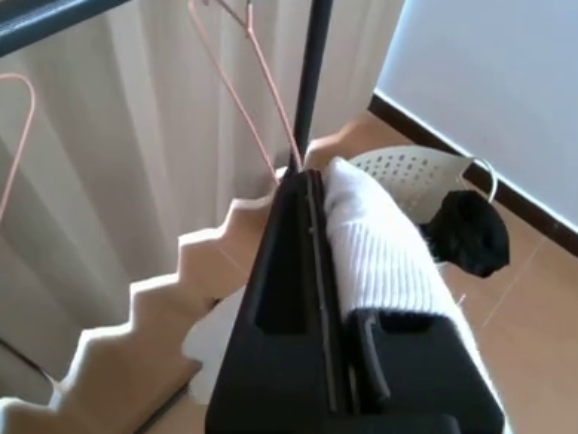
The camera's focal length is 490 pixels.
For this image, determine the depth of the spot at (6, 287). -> roughly 0.936 m
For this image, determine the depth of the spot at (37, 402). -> roughly 1.203 m
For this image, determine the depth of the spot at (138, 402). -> roughly 1.238 m
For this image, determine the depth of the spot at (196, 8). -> roughly 0.842 m
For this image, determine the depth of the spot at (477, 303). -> roughly 1.486 m
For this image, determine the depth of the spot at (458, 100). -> roughly 1.572 m
